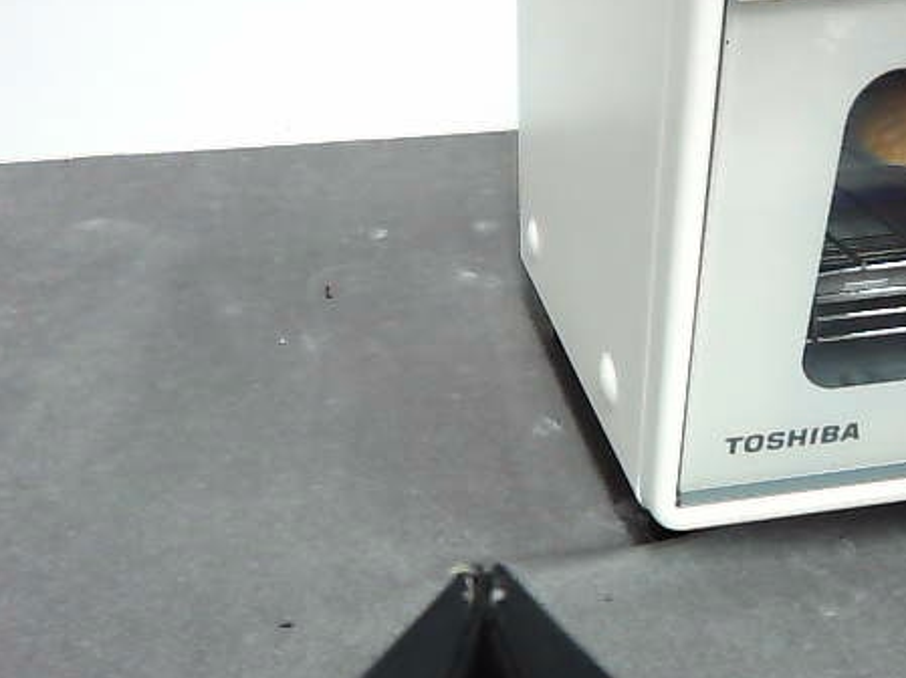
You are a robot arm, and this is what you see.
* **the oven left-right relation to gripper:** Right
* **Wrist image vertical direction from the gripper axis for the oven:** Up
* **the oven along-axis distance ahead of gripper:** 5 inches
